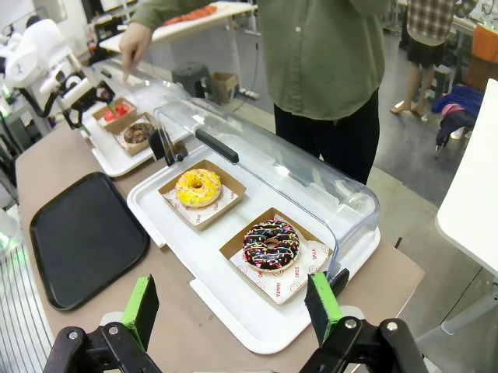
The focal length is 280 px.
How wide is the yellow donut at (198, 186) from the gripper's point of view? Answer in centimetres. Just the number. 9.0
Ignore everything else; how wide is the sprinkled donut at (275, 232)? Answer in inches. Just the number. 3.6
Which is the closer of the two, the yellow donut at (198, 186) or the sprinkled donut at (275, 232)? sprinkled donut
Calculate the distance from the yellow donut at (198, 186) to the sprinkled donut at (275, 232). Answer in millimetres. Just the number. 206
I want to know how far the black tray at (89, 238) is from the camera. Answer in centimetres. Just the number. 54.9
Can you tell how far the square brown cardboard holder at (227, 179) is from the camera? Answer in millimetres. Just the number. 590
